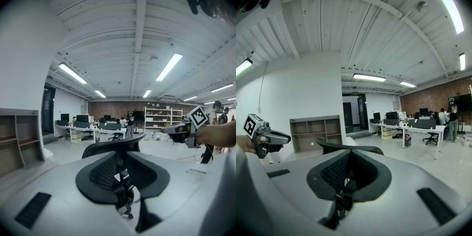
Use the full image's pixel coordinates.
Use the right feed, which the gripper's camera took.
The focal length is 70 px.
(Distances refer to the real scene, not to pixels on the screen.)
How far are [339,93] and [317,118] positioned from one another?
0.649m

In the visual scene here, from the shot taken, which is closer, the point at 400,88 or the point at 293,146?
the point at 293,146

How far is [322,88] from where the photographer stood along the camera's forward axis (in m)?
1.245

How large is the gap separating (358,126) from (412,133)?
3239 mm

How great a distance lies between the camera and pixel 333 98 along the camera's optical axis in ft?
4.269

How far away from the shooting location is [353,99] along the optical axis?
473.6 cm

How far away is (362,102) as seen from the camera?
4.711 meters

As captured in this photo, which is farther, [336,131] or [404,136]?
[404,136]

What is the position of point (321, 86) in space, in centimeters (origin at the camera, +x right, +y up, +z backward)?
(-64.5, 62.4, -123.7)

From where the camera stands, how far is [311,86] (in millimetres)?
1176

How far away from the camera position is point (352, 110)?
15.459 feet

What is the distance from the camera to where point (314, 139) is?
1177 millimetres

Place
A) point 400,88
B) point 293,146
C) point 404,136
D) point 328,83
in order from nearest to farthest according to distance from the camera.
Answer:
1. point 293,146
2. point 328,83
3. point 404,136
4. point 400,88

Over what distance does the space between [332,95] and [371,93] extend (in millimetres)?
4094

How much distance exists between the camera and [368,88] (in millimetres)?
4270

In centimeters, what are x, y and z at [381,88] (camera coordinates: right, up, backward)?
(184.6, 197.3, -430.4)

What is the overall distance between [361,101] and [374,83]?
5.302 feet
